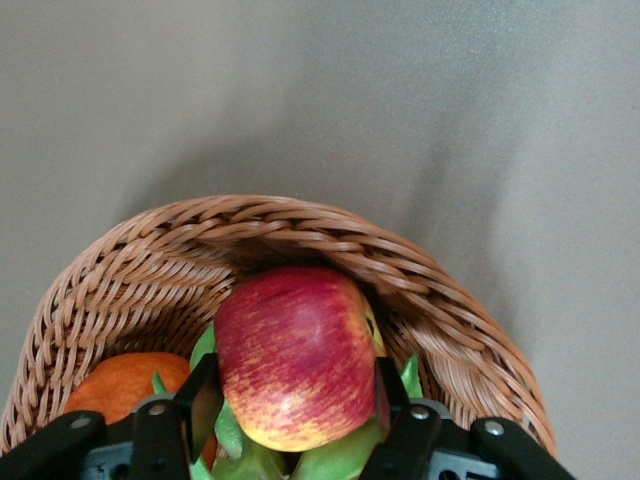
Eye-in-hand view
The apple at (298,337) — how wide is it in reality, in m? approx. 0.063 meters
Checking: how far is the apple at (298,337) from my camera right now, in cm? approx. 13.3 centimeters
